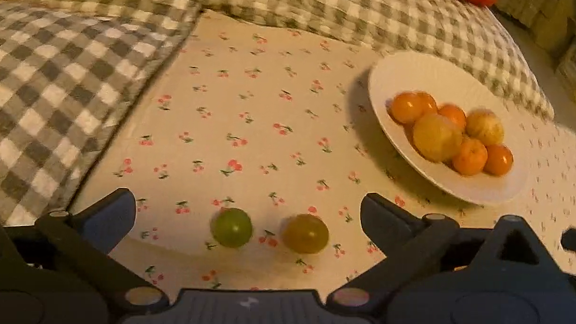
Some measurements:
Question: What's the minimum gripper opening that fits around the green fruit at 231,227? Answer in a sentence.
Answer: For the green fruit at 231,227, the width is 28 mm.

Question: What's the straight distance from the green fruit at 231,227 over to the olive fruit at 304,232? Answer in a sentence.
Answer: The segment joining the green fruit at 231,227 and the olive fruit at 304,232 has a length of 51 mm.

